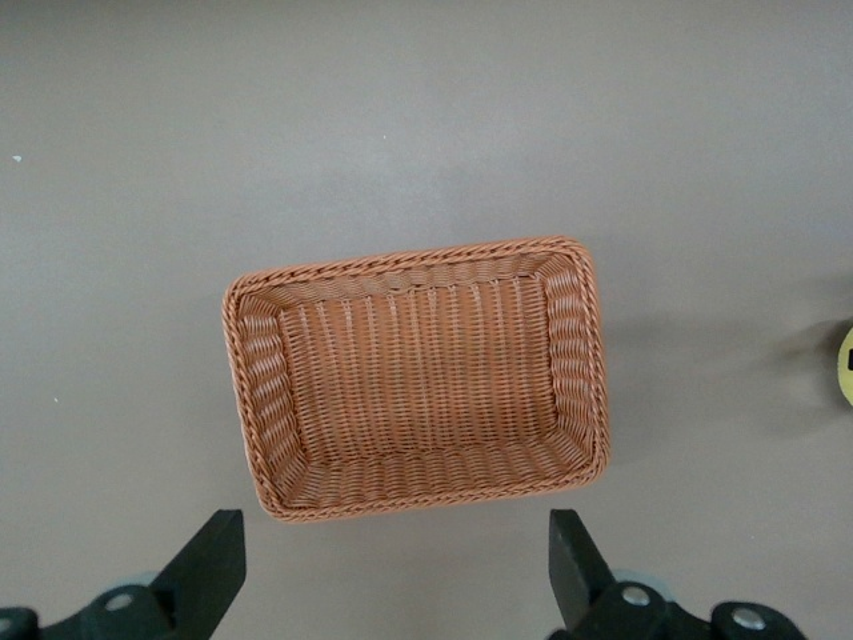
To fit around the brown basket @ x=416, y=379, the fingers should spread 237 mm.
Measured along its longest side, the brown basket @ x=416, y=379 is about 337 mm.
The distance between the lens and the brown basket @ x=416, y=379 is 538 mm.
